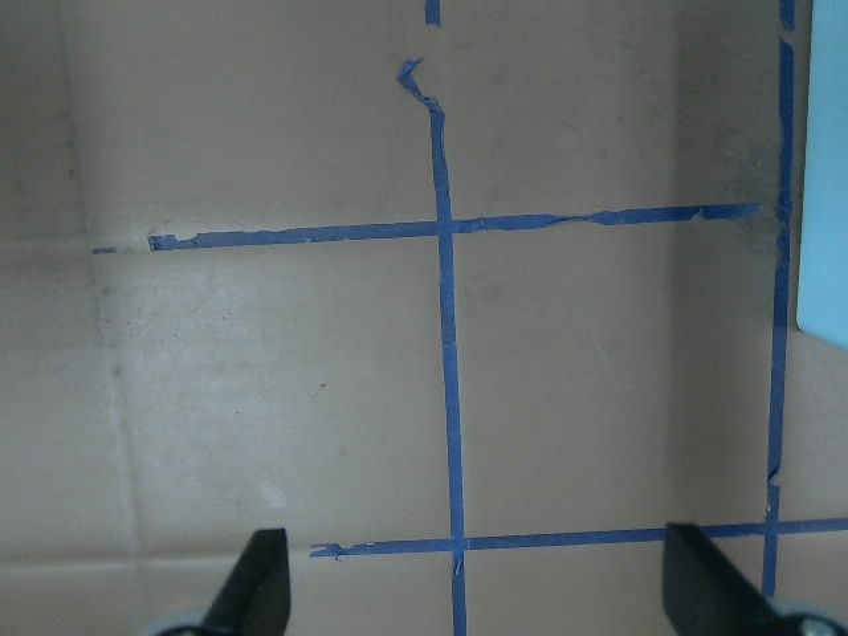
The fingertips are 0.29 m off the work surface.
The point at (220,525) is 0.00 m above the work surface.
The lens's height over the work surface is 0.44 m.
